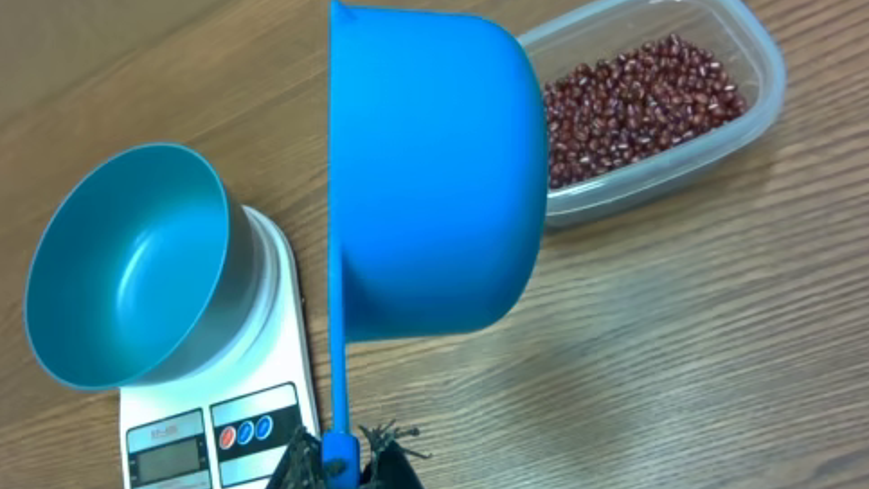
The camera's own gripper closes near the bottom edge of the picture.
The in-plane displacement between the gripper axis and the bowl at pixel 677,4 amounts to 18 centimetres right and 6 centimetres up.
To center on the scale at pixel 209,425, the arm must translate left.
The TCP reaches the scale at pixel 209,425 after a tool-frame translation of 11 centimetres left, 20 centimetres down and 24 centimetres forward.
